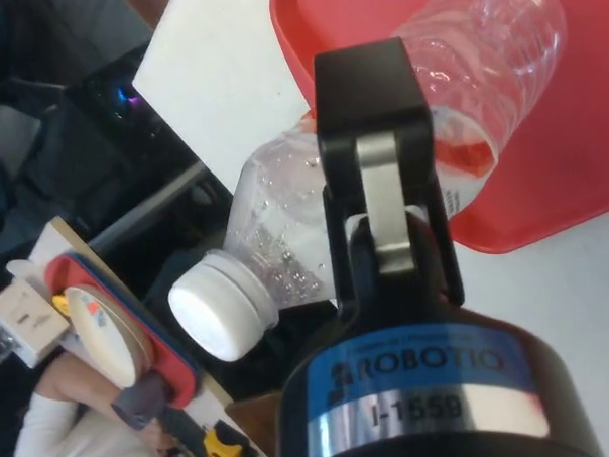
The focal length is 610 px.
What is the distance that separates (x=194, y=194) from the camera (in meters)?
2.214

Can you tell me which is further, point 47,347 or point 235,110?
point 47,347

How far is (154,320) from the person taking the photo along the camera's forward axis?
117.3 centimetres

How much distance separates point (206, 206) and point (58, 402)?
34.20 inches

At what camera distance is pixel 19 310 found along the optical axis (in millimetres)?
1246

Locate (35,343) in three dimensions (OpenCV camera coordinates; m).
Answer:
(-0.544, 0.233, 1.246)

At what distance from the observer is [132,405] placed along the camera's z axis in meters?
1.196

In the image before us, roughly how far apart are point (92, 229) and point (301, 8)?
1.314 meters

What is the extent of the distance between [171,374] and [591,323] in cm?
90.8

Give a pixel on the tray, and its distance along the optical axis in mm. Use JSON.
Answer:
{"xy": [571, 162], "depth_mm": 400}

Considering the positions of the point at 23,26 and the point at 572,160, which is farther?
the point at 23,26

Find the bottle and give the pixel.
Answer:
[460,82]

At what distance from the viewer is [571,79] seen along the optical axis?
36.8 cm

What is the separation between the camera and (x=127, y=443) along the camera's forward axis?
1712 mm

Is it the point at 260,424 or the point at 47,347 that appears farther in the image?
the point at 47,347

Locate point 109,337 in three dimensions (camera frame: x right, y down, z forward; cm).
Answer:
(-38.3, 21.4, 120.7)

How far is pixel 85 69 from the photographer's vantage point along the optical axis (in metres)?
2.026

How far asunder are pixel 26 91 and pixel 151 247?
72.6cm

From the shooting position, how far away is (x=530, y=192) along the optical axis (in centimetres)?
43.1
